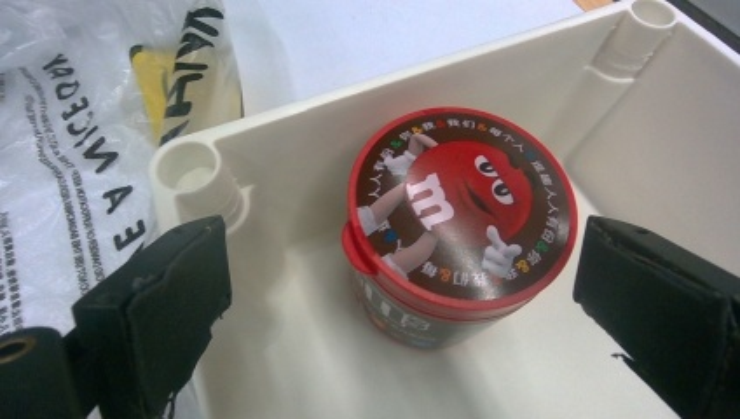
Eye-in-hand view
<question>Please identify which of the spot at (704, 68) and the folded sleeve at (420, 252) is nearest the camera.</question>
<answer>This photo doesn't show any folded sleeve.</answer>
<question>Compute the norm of the vector from the spot at (201, 154) to the spot at (662, 212). I need it in millimetres.</question>
<answer>187mm</answer>
<question>The spot at (386, 384) and the spot at (192, 166): distance? I need it in millimetres.</question>
<answer>108mm</answer>
<question>The spot at (191, 107) or the tub at (458, 224), farther from camera?</question>
<answer>the spot at (191, 107)</answer>
